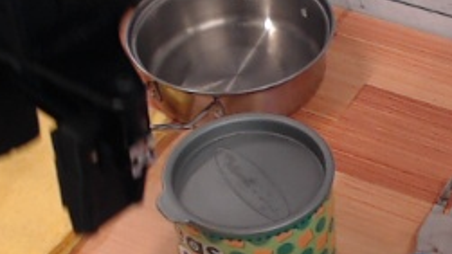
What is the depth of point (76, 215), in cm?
36.2
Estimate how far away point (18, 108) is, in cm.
39.8
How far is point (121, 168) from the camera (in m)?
0.364
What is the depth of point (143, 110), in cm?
34.6
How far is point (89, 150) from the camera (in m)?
0.335
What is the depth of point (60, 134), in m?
0.335
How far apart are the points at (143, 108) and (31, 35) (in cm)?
4.0
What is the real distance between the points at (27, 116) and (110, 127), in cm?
7.9
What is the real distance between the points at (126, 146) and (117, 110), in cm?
1.2
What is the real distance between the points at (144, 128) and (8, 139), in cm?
8.8
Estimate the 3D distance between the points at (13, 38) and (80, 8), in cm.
2.4
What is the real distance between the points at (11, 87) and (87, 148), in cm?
5.0
